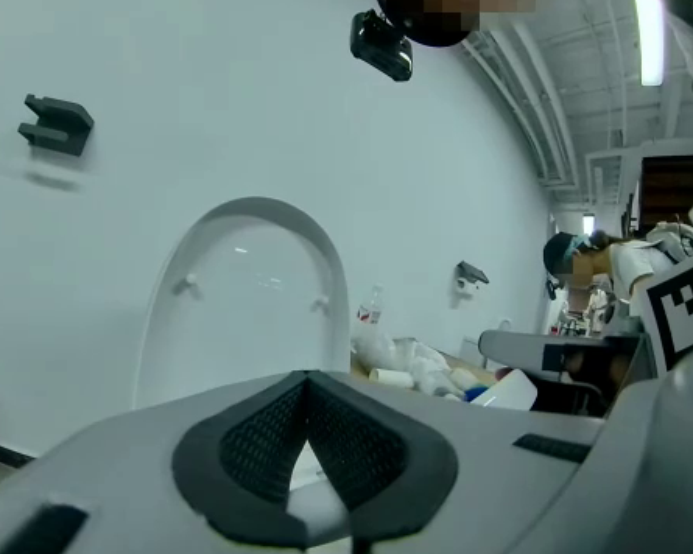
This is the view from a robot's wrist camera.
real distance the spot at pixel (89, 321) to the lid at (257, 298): 45.8 cm
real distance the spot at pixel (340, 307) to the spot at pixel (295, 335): 10.7 cm
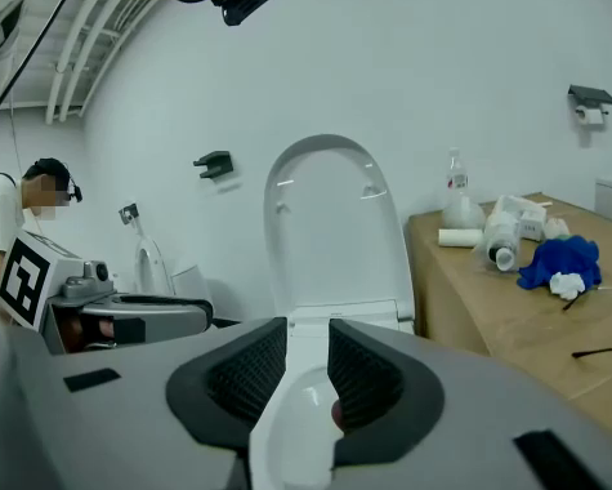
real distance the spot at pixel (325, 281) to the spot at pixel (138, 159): 156.3 cm
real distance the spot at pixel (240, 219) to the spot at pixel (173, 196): 54.8 cm
